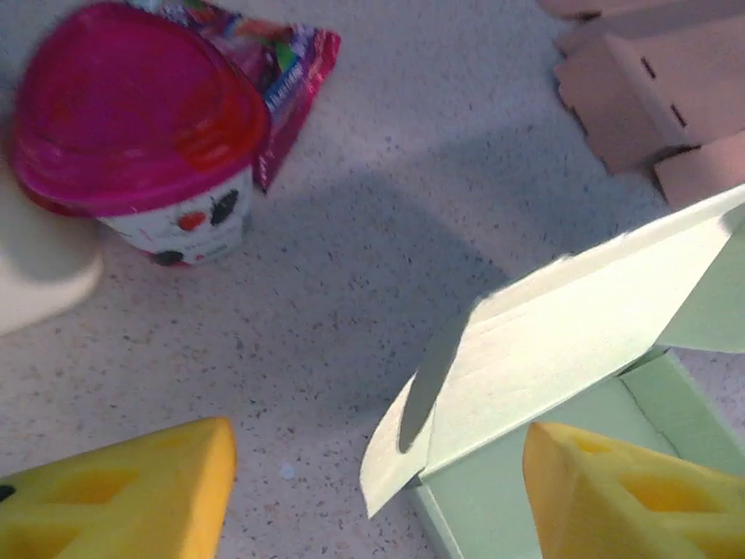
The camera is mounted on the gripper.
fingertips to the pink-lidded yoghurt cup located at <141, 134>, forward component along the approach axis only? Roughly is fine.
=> 10 cm
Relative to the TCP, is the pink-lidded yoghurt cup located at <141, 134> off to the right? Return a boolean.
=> false
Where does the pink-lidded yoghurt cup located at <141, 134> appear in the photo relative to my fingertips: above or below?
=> above
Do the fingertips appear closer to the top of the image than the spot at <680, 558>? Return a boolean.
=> true
